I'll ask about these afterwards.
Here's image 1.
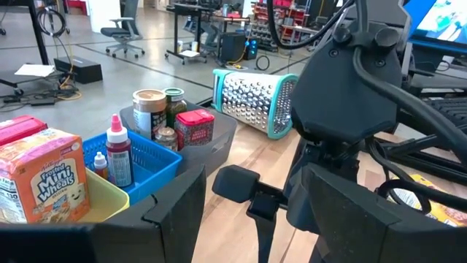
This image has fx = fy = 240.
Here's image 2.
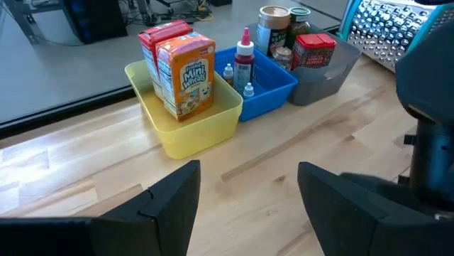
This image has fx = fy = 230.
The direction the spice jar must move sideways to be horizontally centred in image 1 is right.
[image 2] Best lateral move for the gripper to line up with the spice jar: right.
